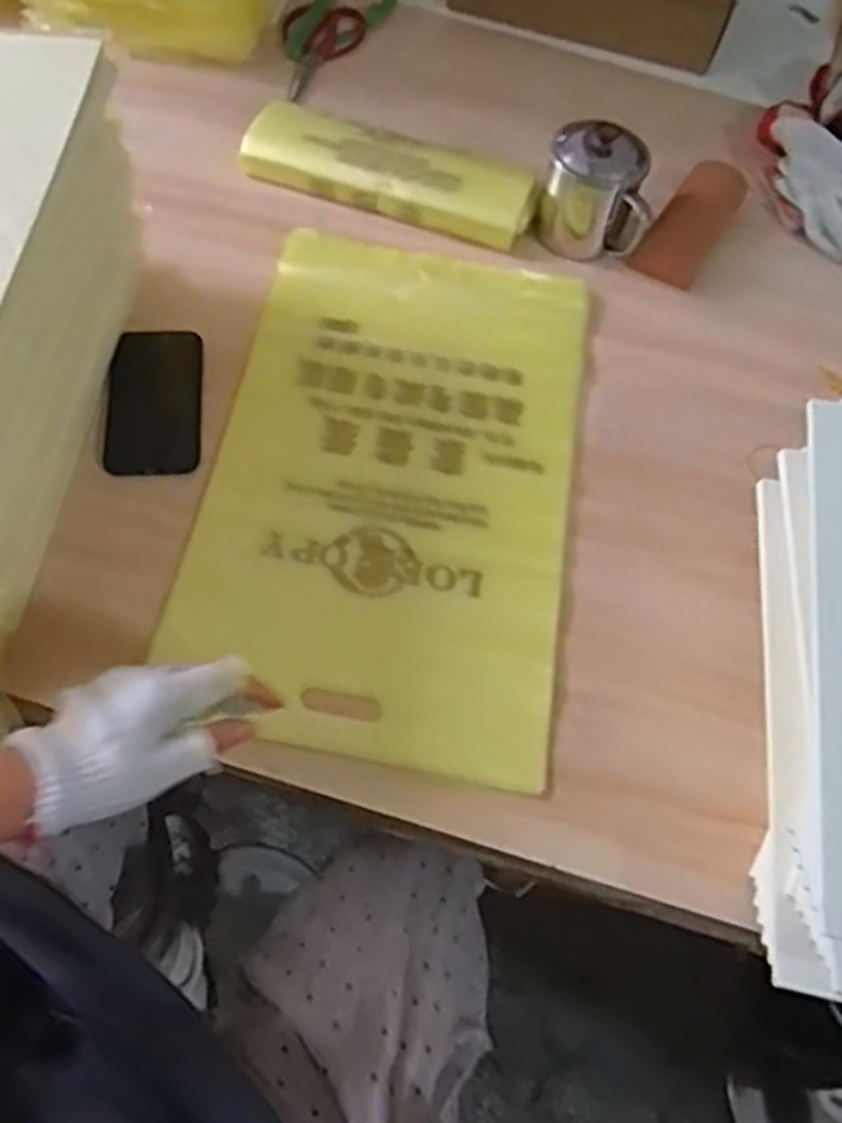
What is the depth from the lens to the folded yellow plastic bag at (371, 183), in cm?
93.7
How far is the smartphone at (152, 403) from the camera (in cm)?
79.2
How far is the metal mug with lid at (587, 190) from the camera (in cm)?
89.1
